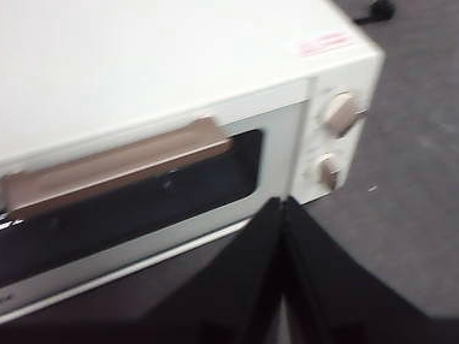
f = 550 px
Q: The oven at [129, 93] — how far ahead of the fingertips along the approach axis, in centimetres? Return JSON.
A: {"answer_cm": 23}
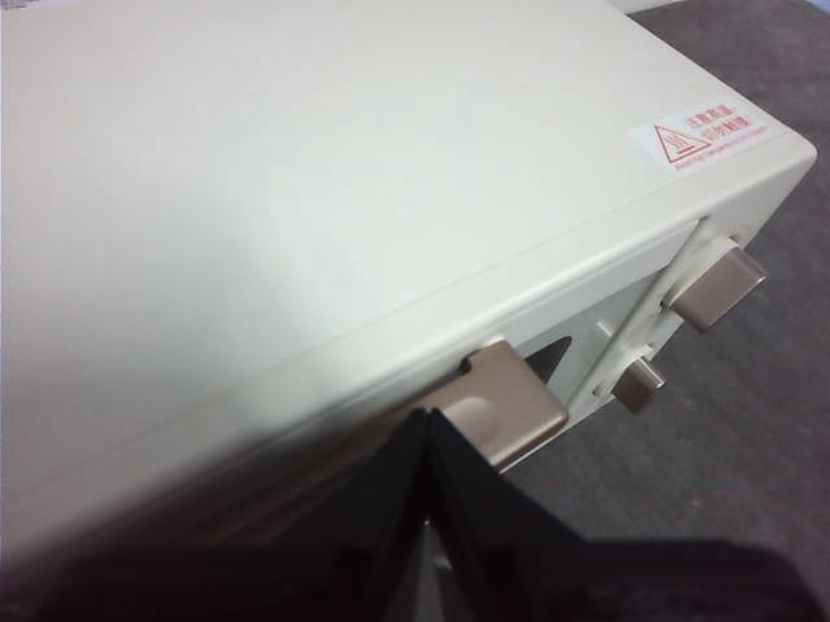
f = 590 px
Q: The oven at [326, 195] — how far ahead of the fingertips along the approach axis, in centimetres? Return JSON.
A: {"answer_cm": 4}
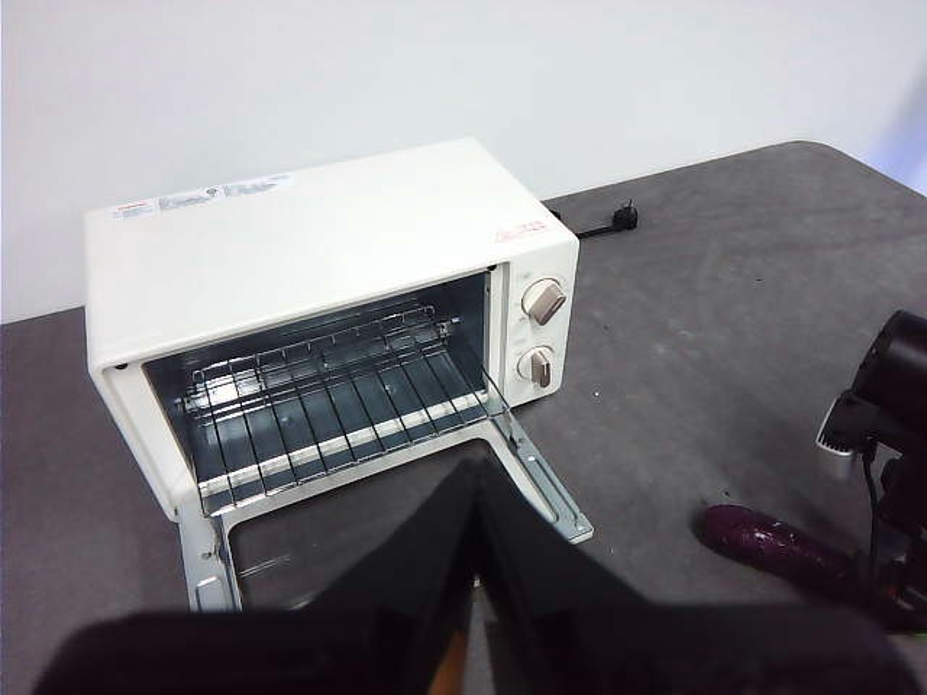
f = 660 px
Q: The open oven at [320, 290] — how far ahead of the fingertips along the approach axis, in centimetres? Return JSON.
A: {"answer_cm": 35}
